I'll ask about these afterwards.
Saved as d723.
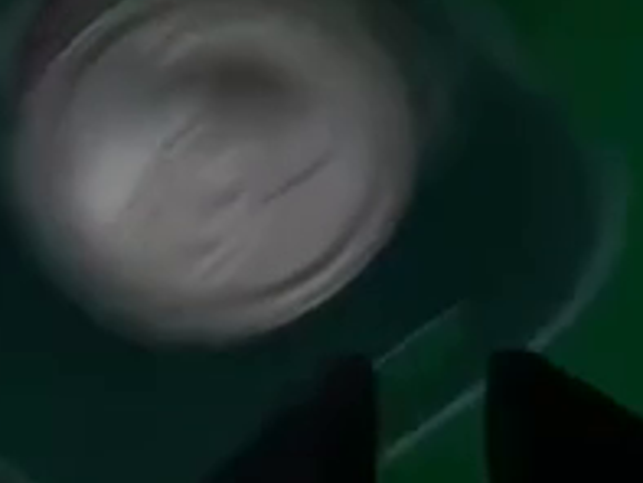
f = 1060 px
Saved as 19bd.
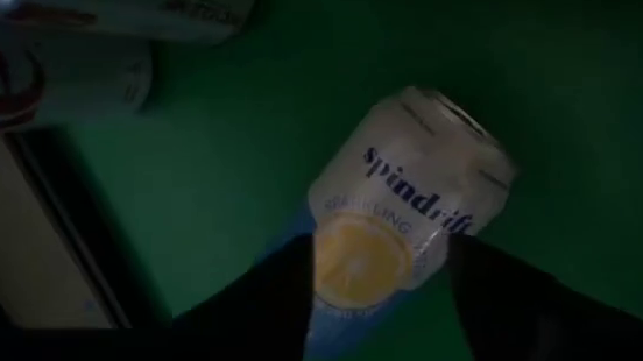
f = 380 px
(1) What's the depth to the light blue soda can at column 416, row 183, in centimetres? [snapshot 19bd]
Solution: Approximately 13.3cm.
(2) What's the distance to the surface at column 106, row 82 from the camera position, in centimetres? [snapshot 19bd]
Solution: Depth: 19.4cm.
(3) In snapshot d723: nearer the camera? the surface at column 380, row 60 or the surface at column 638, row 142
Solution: The surface at column 380, row 60 is in front.
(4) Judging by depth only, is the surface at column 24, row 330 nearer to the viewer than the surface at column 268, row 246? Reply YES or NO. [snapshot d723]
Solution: NO
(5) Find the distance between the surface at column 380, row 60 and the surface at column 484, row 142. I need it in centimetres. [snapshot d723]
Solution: Somewhere around 13.6cm.
